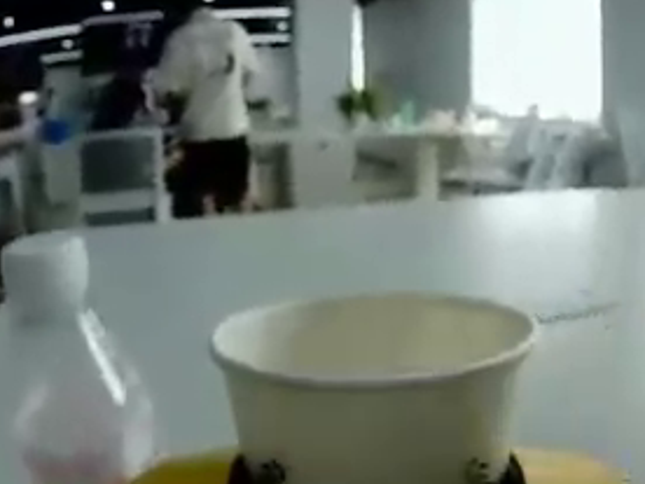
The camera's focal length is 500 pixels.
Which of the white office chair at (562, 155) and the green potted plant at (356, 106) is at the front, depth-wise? white office chair
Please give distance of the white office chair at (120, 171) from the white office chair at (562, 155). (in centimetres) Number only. 214.6
